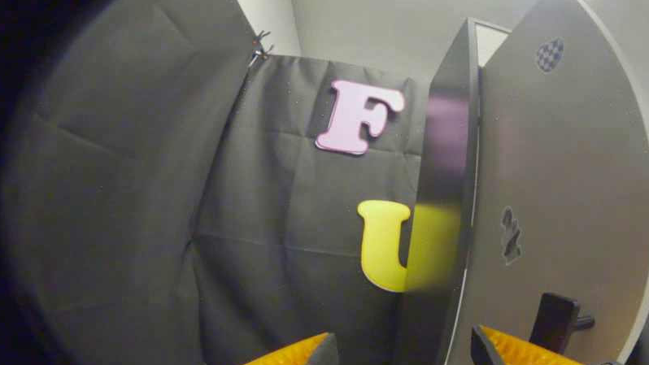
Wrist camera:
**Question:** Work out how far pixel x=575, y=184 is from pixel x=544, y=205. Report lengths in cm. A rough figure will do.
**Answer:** Somewhere around 5 cm.

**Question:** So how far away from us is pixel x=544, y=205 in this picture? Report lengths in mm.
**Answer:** Roughly 175 mm from the viewpoint.

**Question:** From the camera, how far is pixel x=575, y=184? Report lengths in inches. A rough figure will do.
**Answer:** It's 5 in away.

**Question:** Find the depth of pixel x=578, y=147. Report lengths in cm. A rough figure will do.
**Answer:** About 14 cm from the camera.

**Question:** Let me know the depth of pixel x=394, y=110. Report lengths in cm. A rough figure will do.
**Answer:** 96 cm from the camera.

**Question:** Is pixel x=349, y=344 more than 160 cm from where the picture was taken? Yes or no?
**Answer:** No

